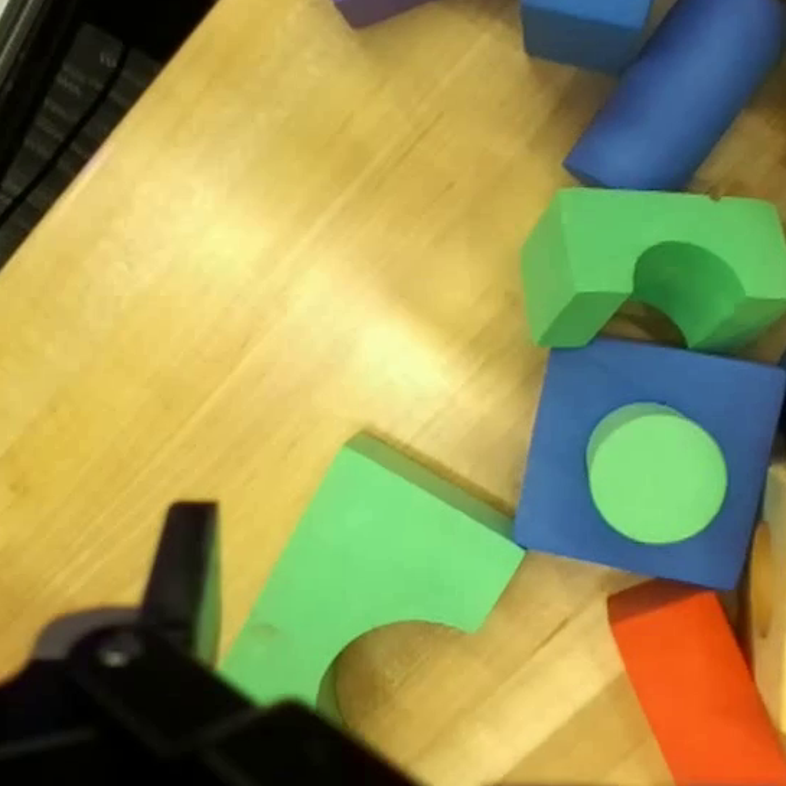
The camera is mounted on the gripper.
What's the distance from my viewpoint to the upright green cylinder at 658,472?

30.8 cm

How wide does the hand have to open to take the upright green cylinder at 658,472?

3.9 cm

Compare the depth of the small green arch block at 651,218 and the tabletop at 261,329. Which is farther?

The tabletop

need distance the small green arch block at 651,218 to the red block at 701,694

16.1 cm

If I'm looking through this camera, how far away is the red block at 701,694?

36.1 cm

